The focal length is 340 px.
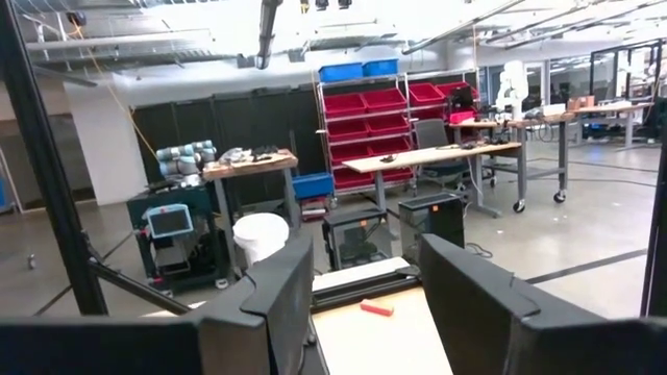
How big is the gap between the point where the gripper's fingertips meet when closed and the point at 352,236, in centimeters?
248.2

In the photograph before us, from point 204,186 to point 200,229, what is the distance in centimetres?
47.2

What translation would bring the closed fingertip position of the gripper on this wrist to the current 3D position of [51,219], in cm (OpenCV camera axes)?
(-53.8, 3.8, 50.9)

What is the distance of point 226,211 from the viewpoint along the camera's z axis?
2.811 meters

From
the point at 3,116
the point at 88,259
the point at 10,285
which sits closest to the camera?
the point at 88,259

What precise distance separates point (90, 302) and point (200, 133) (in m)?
4.155

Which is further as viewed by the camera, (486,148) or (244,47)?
(244,47)

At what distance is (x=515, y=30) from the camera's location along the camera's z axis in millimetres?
5048

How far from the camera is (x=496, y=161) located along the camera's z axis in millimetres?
4031

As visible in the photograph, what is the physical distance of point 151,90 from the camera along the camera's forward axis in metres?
4.835

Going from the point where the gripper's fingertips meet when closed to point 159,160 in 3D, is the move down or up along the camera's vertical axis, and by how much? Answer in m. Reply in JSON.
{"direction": "up", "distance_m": 0.230}

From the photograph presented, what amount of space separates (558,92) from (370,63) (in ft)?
10.480

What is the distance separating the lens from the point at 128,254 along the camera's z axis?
350.2 cm

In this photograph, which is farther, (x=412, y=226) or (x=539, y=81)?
(x=539, y=81)

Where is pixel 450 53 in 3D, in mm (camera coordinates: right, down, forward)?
(1838, -2146, 5307)

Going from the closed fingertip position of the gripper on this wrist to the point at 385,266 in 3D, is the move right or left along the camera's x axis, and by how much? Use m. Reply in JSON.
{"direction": "right", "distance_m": 0.130}

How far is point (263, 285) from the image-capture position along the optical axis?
6.8 cm

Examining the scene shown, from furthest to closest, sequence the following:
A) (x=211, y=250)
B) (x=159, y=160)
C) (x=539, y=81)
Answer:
(x=539, y=81)
(x=211, y=250)
(x=159, y=160)

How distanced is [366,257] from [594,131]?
5.538 m

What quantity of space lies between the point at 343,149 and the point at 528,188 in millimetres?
2413

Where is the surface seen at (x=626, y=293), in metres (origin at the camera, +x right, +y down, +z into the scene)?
(1.736, 0.621, 1.978)

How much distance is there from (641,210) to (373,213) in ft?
8.650

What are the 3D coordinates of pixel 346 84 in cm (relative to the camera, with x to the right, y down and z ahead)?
(14.9, -133.5, 431.4)

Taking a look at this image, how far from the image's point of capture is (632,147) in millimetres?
5429

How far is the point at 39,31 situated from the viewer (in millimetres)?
3595

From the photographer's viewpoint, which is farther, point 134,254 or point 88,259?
point 134,254

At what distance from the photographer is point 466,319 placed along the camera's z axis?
0.076 metres
